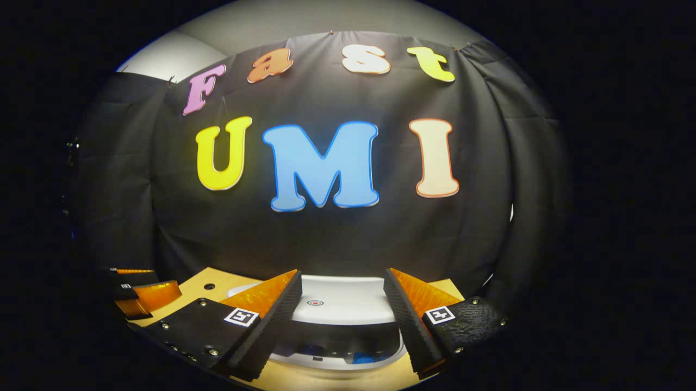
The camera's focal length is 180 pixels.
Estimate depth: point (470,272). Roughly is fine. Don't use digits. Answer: Fifty-five centimetres
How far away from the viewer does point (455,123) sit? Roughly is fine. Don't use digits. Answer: Forty-six centimetres
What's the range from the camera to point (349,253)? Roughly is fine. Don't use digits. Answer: Fifty-three centimetres
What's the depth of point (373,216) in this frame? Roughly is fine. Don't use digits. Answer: Fifty-one centimetres
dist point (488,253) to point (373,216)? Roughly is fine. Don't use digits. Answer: Fifty-seven centimetres
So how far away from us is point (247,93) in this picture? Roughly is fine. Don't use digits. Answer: Forty-five centimetres
